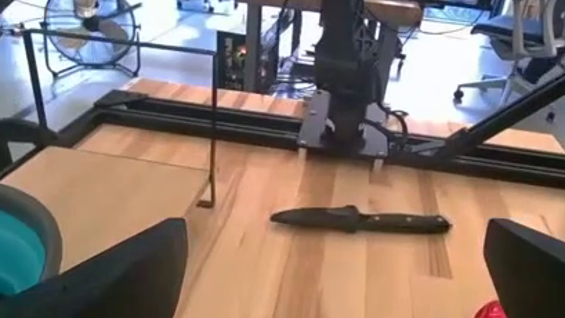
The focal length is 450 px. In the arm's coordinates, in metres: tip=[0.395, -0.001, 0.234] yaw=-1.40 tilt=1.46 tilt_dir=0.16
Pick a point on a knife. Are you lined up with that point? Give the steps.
Knife: pixel (364, 221)
Going straight down, the gripper lands: below the image
Offset right in the image ≈ 0.072 m
Offset up in the image ≈ 0.331 m
Image right, in the arm's axes = (cos(yaw), sin(yaw)) = (cos(-1.40), sin(-1.40)) = (0.170, -0.985)
Image up, in the arm's axes = (-sin(yaw), cos(yaw)) = (0.985, 0.170)
Move = offset right × image right + offset up × image up = 0.072 × (0.170, -0.985) + 0.331 × (0.985, 0.170) = (0.338, -0.015) m
Target = tip + move = (0.395, -0.001) + (0.338, -0.015) = (0.733, -0.016) m
Length of the move = √(0.338² + (-0.015)²) = 0.338 m
Lined up (within 0.02 m)? 0.338 ≥ 0.02, so no
